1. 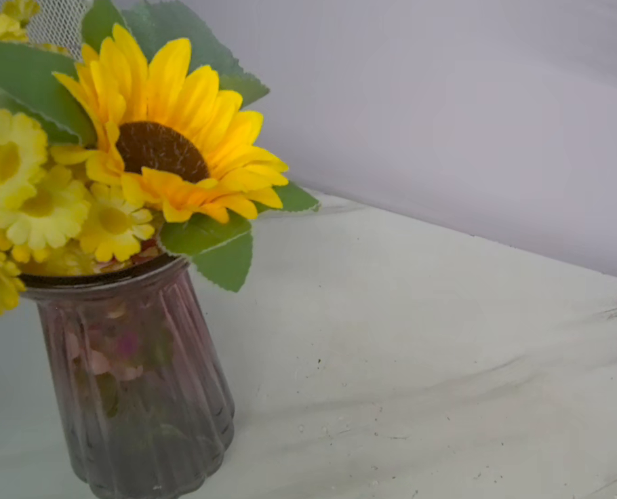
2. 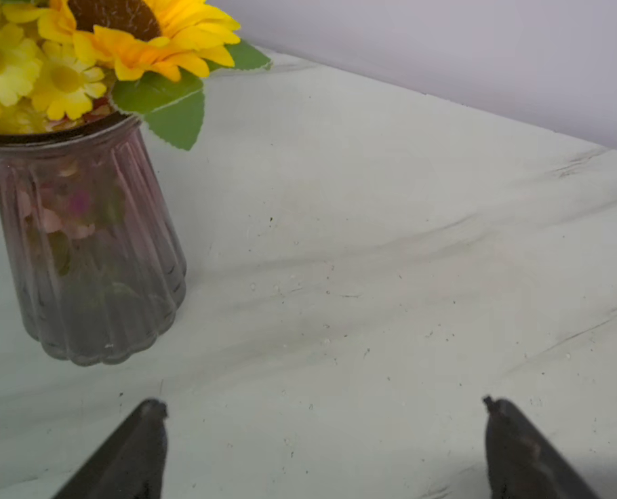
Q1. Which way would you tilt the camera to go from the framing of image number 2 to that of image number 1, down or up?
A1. Up.

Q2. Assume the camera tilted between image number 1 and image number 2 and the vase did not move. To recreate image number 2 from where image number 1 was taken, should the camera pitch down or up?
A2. Down.

